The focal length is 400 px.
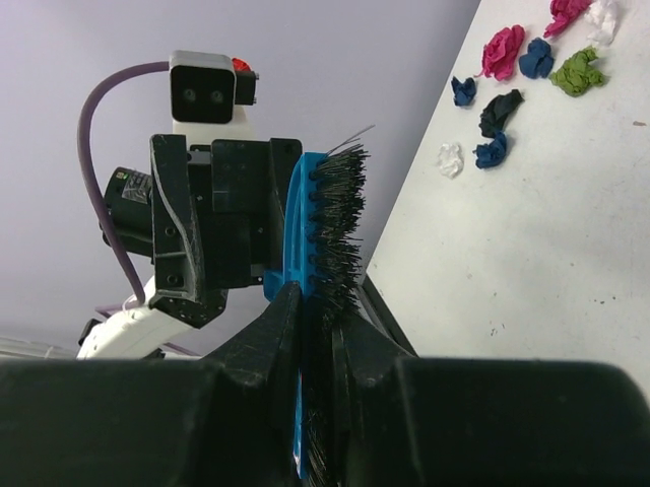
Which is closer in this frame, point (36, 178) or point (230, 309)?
point (36, 178)

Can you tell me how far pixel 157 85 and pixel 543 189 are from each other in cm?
59.9

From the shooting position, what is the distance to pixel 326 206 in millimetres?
122

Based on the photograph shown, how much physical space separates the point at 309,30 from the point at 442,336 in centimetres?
53.9

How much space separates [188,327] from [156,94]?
1.447 feet

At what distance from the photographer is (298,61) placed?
692 millimetres

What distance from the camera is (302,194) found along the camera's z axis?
128 millimetres

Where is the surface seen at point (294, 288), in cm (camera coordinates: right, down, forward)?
(-1.0, 1.6, 13.4)

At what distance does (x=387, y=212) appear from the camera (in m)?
0.82

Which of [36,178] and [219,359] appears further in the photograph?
[36,178]

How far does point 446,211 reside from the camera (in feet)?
1.92

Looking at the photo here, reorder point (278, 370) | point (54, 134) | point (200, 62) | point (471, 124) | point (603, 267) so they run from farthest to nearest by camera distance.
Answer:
point (54, 134) > point (471, 124) > point (603, 267) > point (200, 62) > point (278, 370)

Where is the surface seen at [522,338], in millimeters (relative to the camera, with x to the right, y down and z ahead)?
(199, 96, 396)

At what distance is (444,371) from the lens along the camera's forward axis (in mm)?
34

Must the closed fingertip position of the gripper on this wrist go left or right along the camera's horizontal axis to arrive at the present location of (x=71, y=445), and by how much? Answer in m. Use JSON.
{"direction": "left", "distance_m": 0.016}

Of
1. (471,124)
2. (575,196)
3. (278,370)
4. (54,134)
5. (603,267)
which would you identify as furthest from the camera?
(54,134)

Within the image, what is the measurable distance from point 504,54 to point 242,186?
0.42m

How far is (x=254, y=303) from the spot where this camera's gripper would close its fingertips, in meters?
0.71

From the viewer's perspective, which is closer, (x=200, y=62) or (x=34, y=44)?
(x=200, y=62)

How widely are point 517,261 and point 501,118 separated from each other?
193 millimetres

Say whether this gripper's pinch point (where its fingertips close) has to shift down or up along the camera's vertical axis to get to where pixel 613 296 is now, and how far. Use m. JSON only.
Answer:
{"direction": "down", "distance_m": 0.026}

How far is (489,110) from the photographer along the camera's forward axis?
0.52 m

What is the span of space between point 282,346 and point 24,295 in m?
0.87

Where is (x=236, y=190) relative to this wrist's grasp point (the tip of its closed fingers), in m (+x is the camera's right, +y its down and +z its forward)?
(-0.056, -0.054, 0.122)

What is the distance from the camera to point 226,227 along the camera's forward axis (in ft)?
0.88

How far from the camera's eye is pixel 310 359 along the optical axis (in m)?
0.12

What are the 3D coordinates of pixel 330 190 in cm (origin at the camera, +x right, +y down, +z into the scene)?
(0.2, -1.6, 12.1)
